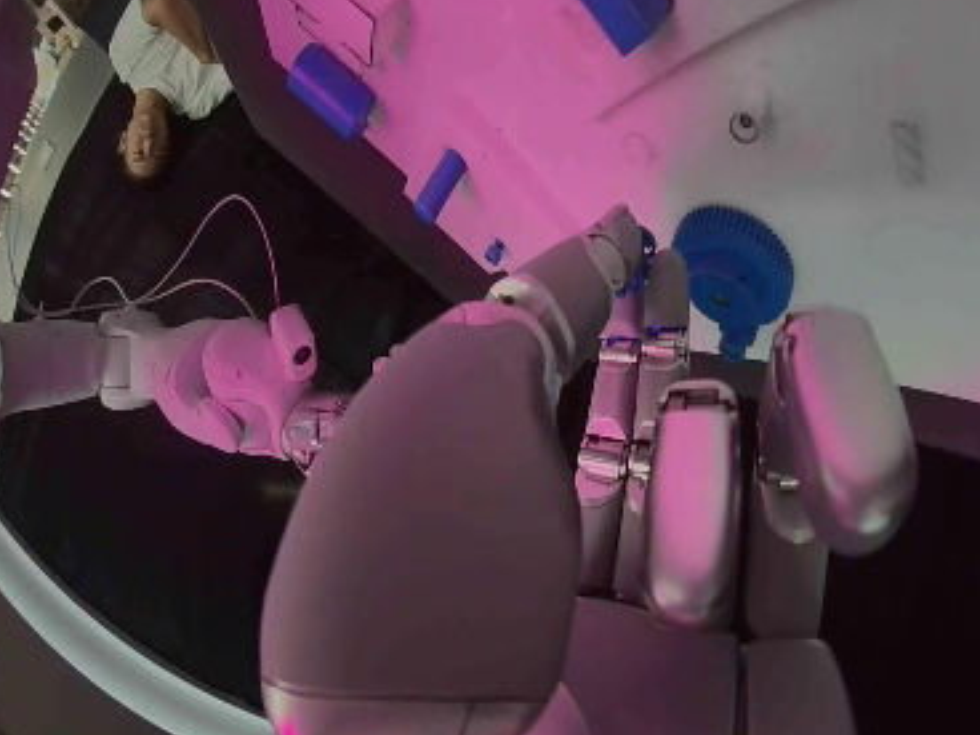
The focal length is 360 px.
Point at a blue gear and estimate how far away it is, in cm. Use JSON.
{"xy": [738, 270], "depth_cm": 13.0}
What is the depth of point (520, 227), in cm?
23.0
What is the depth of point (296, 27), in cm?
16.6
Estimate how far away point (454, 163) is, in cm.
19.3
